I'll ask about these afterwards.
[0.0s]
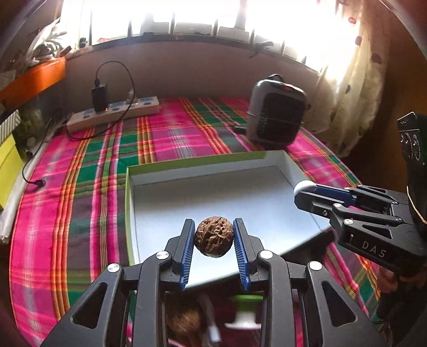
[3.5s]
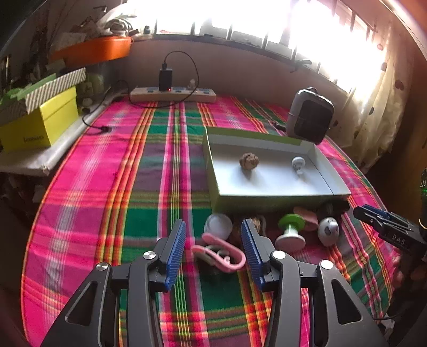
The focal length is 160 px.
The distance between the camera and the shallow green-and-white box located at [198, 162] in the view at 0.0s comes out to 0.216 meters.
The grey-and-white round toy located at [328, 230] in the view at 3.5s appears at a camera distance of 0.170 meters.
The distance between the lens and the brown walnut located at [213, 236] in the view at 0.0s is 0.102 meters.
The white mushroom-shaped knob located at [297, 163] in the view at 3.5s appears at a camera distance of 0.268 meters.
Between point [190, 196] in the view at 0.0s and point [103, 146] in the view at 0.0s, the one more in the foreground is point [190, 196] in the view at 0.0s.
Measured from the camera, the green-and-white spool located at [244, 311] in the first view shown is 0.105 meters away.
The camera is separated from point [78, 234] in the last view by 0.129 meters.
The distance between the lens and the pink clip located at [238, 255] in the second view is 0.140 meters.
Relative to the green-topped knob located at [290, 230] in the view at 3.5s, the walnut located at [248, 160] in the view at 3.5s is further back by 0.074 meters.
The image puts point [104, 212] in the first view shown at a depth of 0.173 meters.
